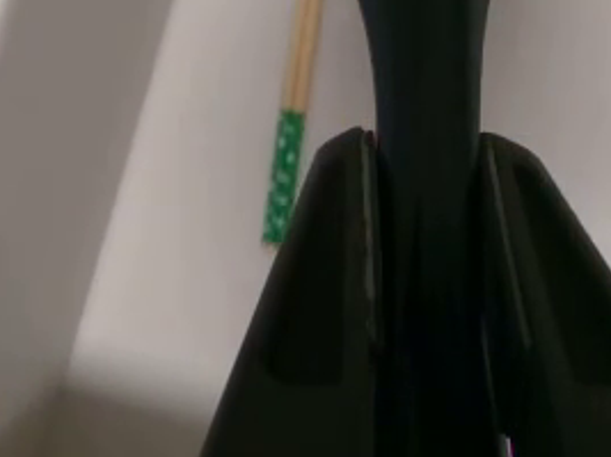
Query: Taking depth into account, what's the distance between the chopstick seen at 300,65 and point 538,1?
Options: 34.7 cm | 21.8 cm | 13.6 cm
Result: 13.6 cm
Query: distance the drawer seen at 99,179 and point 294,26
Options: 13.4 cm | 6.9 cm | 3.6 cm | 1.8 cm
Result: 13.4 cm
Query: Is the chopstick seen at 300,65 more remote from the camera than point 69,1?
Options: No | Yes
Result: Yes
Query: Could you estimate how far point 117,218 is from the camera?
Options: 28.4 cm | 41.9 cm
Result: 41.9 cm
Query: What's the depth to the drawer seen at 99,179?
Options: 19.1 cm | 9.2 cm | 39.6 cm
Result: 39.6 cm
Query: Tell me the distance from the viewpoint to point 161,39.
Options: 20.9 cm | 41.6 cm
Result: 41.6 cm
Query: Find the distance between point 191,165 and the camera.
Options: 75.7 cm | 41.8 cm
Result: 41.8 cm
